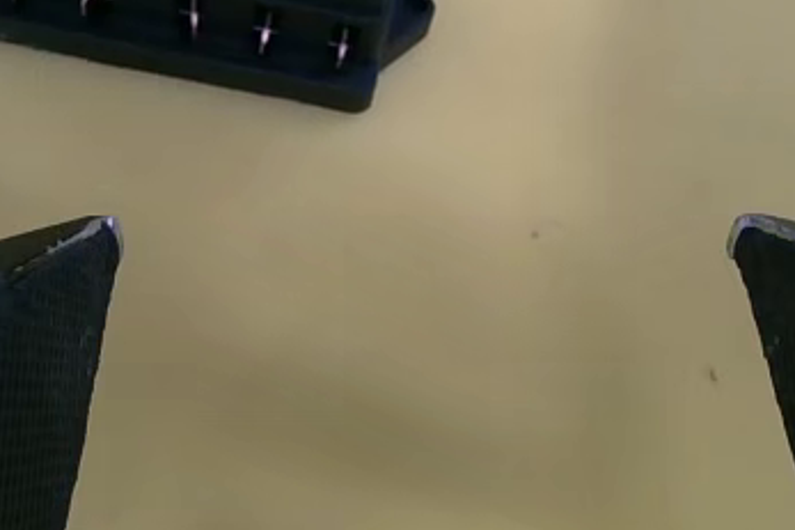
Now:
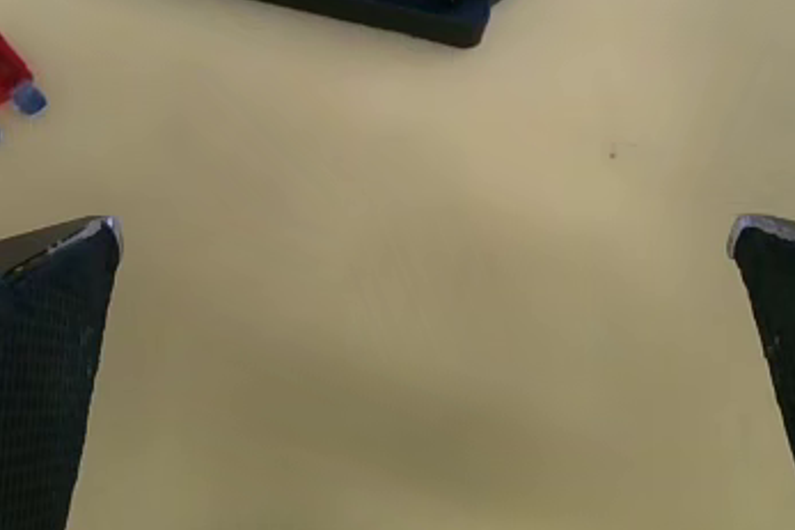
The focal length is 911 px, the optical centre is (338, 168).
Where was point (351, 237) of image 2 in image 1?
[243, 305]
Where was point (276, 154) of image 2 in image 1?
[169, 224]
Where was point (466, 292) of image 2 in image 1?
[355, 357]
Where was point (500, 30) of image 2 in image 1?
[389, 95]
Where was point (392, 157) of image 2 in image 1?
[286, 222]
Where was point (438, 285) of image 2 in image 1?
[328, 351]
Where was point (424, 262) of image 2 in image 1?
[315, 328]
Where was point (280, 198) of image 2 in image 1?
[173, 268]
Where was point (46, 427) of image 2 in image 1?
on the gripper
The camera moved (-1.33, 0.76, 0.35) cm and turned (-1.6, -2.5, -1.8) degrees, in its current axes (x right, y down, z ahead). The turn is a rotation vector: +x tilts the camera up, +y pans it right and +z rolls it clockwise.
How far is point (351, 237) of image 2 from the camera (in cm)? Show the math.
Same point in image 1: (243, 305)
Lens distortion: small
Corrected for the turn = (243, 305) rotated by (1.6, 2.5, 1.8) degrees = (279, 276)
Parallax in x = 279 - 351 = -72 px
Pixels from centre = 279 - 338 = -59 px
Depth = (focal length × move right - pixels from centre × move ahead) / parallax = (911 × (-1.33) - (-59) × 0.35) / (-72) = (-1211.63 - (-20.65)) / (-72) = -1190.98 / (-72) = 16.5 cm
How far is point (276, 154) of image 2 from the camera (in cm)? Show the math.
Same point in image 1: (169, 224)
Lens distortion: small
Corrected for the turn = (169, 224) rotated by (1.6, 2.5, 1.8) degrees = (209, 194)
Parallax in x = 209 - 276 = -67 px
Pixels from centre = 209 - 338 = -129 px
Depth = (focal length × move right - pixels from centre × move ahead) / parallax = (911 × (-1.33) - (-129) × 0.35) / (-67) = (-1211.63 - (-45.15)) / (-67) = -1166.48 / (-67) = 17.4 cm
